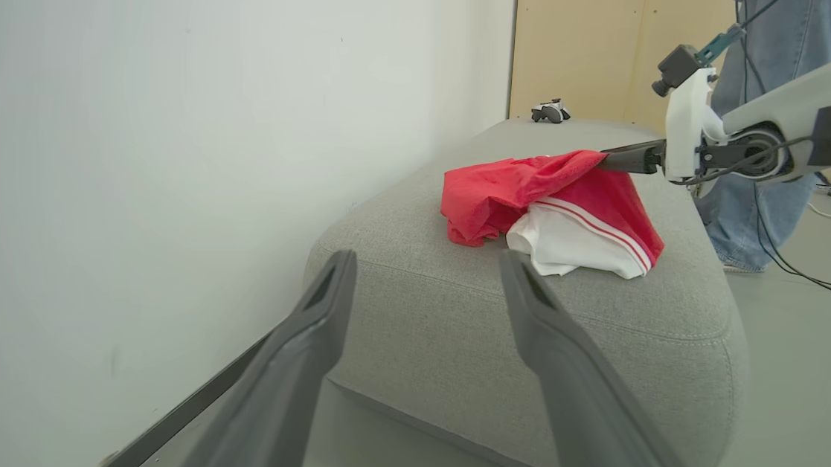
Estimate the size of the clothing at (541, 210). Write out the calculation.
Physical size ≈ 24.1 cm
Opposite edges: (441, 206), (646, 216)
Apparent size = √((646 - 441)² + (216 - 206)²) = 205 px
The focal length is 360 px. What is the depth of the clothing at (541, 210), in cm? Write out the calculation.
Depth = focal length × physical size / apparent size = 360 × 24.1 / 205 = 42.3 cm
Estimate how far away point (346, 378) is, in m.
0.562
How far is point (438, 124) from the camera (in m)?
1.347
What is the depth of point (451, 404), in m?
0.466
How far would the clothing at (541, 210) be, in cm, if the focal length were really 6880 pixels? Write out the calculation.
Depth = focal length × physical size / apparent size = 6880 × 24.1 / 205 = 808.8 cm
